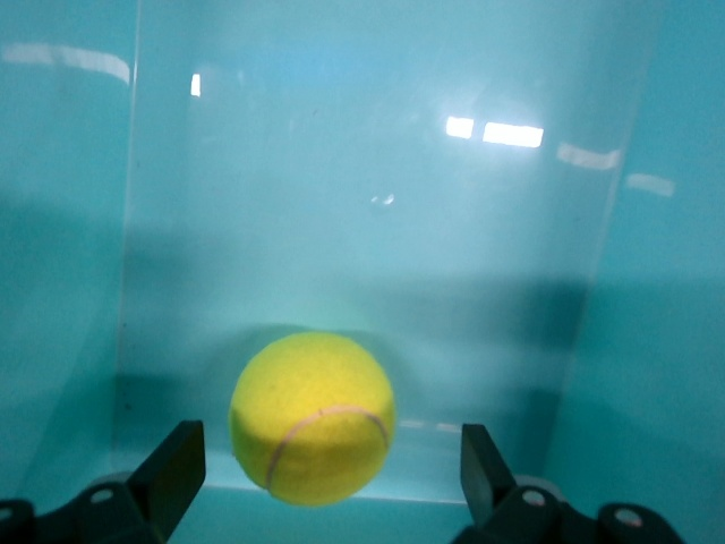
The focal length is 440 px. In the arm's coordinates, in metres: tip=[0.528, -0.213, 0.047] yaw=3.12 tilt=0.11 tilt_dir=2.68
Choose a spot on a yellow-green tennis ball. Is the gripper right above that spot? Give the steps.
Yellow-green tennis ball: pixel (313, 407)
Where the gripper would land: (336, 433)
Gap right in the picture ≈ -0.008 m
Gap up in the picture ≈ 0.014 m
Picture right, in the arm's axes = (cos(yaw), sin(yaw)) = (cos(3.12), sin(3.12)) = (-1.000, 0.022)
Picture up, in the arm's axes = (-sin(yaw), cos(yaw)) = (-0.022, -1.000)
Move = gap right × picture right + gap up × picture up = -0.008 × (-1.000, 0.022) + 0.014 × (-0.022, -1.000) = (0.008, -0.014) m
New position = tip + move = (0.528, -0.213) + (0.008, -0.014) = (0.536, -0.227) m
Distance to move = √(0.008² + (-0.014)²) = 0.016 m
Lined up (within 0.02 m)? 0.016 < 0.02, so yes
